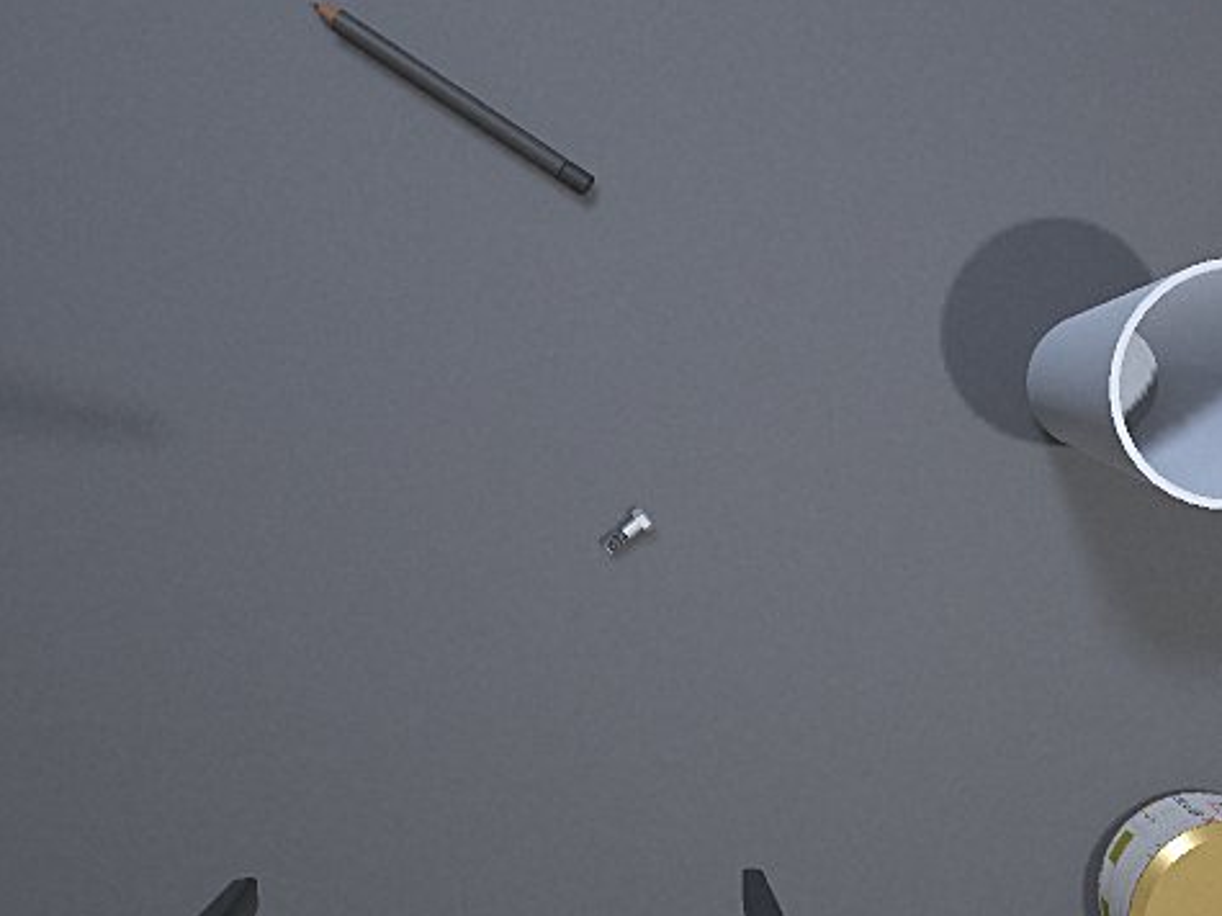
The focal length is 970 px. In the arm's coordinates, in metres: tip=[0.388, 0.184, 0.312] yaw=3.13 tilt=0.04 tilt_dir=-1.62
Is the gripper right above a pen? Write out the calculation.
Pen: at (456, 99)
Where the gripper would land: (588, 534)
Error right in the image ~ -0.052 m
Error up in the image ~ 0.181 m
Image right, in the arm's axes = (cos(yaw), sin(yaw)) = (cos(3.13), sin(3.13)) = (-1.000, 0.012)
Image up, in the arm's axes = (-sin(yaw), cos(yaw)) = (-0.012, -1.000)
Move = error right * image right + error up * image up = -0.052 * (-1.000, 0.012) + 0.181 * (-0.012, -1.000) = (0.050, -0.182) m
New position = tip + move = (0.388, 0.184) + (0.050, -0.182) = (0.438, 0.002) m
Distance to move = sqrt(0.050**2 + (-0.182)**2) = 0.189 m
Lined up (within 0.02 m)? 0.189 >= 0.02, so no
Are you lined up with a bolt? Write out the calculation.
Bolt: at (629, 531)
Where the gripper would land: (588, 534)
Error right in the image ~ 0.018 m
Error up in the image ~ 0.002 m
Image right, in the arm's axes = (cos(yaw), sin(yaw)) = (cos(3.13), sin(3.13)) = (-1.000, 0.012)
Image up, in the arm's axes = (-sin(yaw), cos(yaw)) = (-0.012, -1.000)
Move = error right * image right + error up * image up = 0.018 * (-1.000, 0.012) + 0.002 * (-0.012, -1.000) = (-0.018, -0.002) m
New position = tip + move = (0.388, 0.184) + (-0.018, -0.002) = (0.370, 0.182) m
Distance to move = sqrt((-0.018)**2 + (-0.002)**2) = 0.018 m
Lined up (within 0.02 m)? 0.018 < 0.02, so yes
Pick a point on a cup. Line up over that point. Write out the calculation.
Cup: at (1202, 382)
Where the gripper would land: (588, 534)
Error right in the image ~ 0.249 m
Error up in the image ~ 0.065 m
Image right, in the arm's axes = (cos(yaw), sin(yaw)) = (cos(3.13), sin(3.13)) = (-1.000, 0.012)
Image up, in the arm's axes = (-sin(yaw), cos(yaw)) = (-0.012, -1.000)
Move = error right * image right + error up * image up = 0.249 * (-1.000, 0.012) + 0.065 * (-0.012, -1.000) = (-0.250, -0.062) m
New position = tip + move = (0.388, 0.184) + (-0.250, -0.062) = (0.138, 0.122) m
Distance to move = sqrt((-0.250)**2 + (-0.062)**2) = 0.258 m
Lined up to begin with (within 0.02 m)? 0.258 >= 0.02, so no
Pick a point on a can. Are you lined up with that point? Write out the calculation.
Can: at (1212, 904)
Where the gripper would land: (588, 534)
Error right in the image ~ 0.258 m
Error up in the image ~ -0.149 m
Image right, in the arm's axes = (cos(yaw), sin(yaw)) = (cos(3.13), sin(3.13)) = (-1.000, 0.012)
Image up, in the arm's axes = (-sin(yaw), cos(yaw)) = (-0.012, -1.000)
Move = error right * image right + error up * image up = 0.258 * (-1.000, 0.012) + (-0.149) * (-0.012, -1.000) = (-0.256, 0.152) m
New position = tip + move = (0.388, 0.184) + (-0.256, 0.152) = (0.132, 0.336) m
Distance to move = sqrt((-0.256)**2 + 0.152**2) = 0.298 m
Lined up (within 0.02 m)? 0.298 >= 0.02, so no
